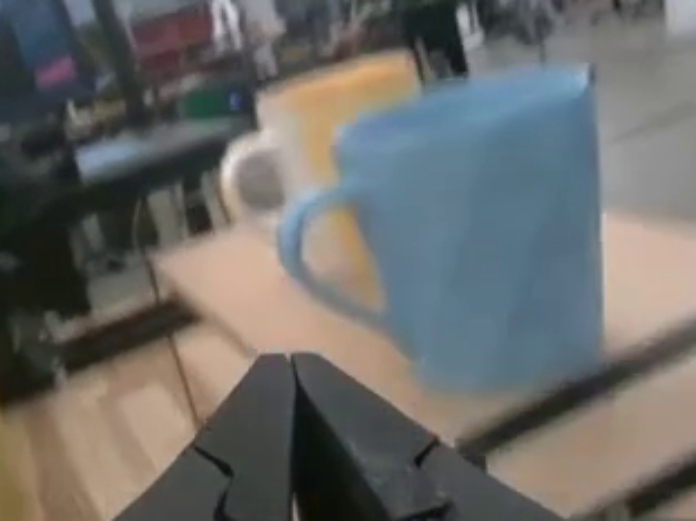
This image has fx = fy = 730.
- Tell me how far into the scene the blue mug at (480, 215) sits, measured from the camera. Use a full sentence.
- Relative to the camera, the blue mug at (480, 215) sits at a depth of 236 millimeters.
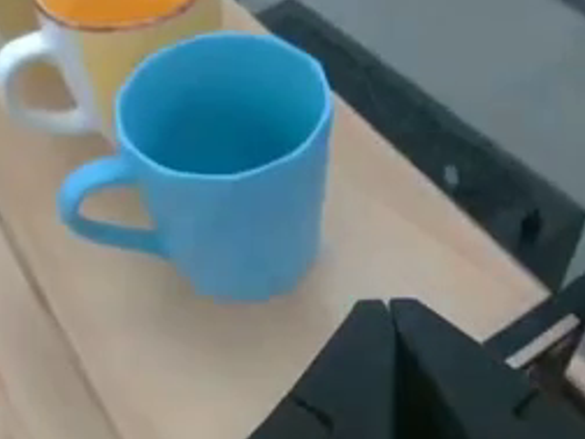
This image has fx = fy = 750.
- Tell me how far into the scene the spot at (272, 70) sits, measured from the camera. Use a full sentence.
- Relative to the camera, the spot at (272, 70) sits at a depth of 326 millimeters.
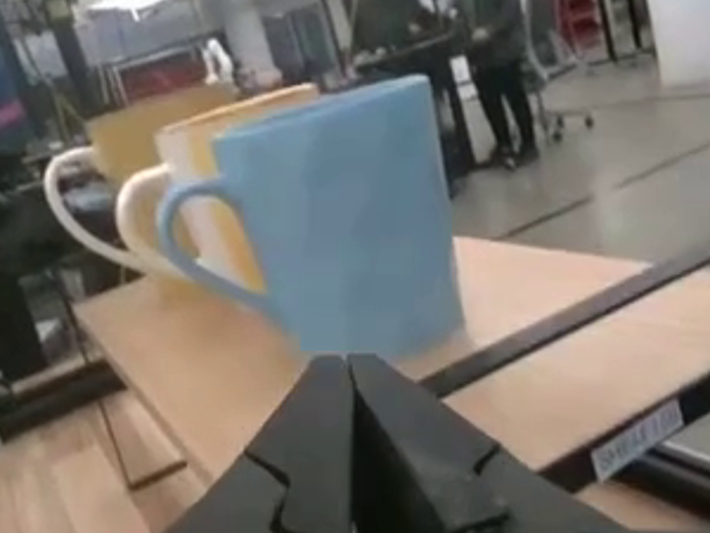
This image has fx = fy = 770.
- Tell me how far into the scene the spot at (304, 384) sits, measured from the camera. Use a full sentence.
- Relative to the camera, the spot at (304, 384) sits at a depth of 93 millimeters.
